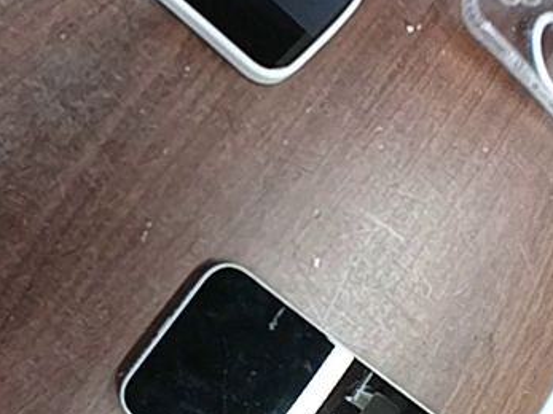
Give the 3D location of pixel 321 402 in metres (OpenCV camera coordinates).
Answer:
(0.019, 0.078, 0.206)

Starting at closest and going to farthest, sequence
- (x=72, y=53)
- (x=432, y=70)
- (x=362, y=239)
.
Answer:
1. (x=72, y=53)
2. (x=362, y=239)
3. (x=432, y=70)

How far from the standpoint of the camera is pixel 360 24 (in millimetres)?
237

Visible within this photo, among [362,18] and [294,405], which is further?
[362,18]

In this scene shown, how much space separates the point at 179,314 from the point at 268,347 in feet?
0.122

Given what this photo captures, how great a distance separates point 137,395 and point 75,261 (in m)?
0.055

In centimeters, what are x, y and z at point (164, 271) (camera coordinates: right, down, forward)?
(-4.2, 2.4, 19.8)

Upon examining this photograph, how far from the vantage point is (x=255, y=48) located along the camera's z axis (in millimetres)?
208

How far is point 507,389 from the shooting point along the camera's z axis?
0.245 m

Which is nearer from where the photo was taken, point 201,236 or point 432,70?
point 201,236

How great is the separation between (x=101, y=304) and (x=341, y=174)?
0.111m

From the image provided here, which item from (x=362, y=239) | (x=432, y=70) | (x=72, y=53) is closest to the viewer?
(x=72, y=53)

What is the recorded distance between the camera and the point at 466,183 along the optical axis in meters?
0.246

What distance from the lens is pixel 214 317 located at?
0.196 m

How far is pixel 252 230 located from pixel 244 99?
0.174 ft

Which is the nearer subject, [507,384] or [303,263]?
[303,263]

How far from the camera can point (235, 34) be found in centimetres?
20.6

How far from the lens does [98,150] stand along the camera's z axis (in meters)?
0.194

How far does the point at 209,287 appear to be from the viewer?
0.197m

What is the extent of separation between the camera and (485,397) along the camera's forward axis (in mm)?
240

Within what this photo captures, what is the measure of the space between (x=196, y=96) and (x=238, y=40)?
28mm

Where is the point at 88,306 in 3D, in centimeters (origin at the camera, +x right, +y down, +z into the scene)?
(-6.9, 3.7, 18.8)

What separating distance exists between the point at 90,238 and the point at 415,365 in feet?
0.489
